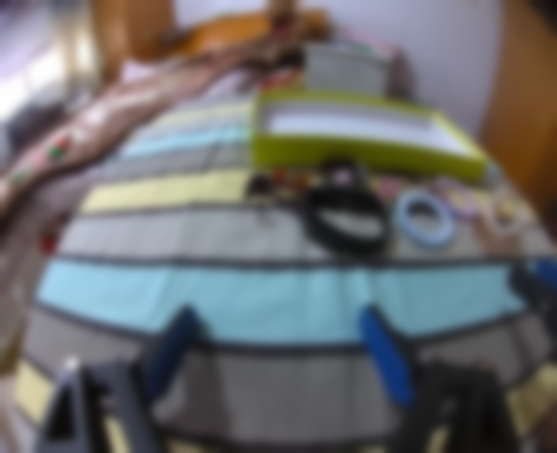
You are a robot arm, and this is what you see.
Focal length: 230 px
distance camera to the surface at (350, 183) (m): 0.178
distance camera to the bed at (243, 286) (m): 0.128
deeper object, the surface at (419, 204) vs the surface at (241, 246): surface at (419, 204)
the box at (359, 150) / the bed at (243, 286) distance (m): 0.152
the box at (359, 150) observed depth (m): 0.191
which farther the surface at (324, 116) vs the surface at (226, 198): surface at (324, 116)
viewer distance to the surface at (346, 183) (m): 0.178
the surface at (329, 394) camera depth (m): 0.086
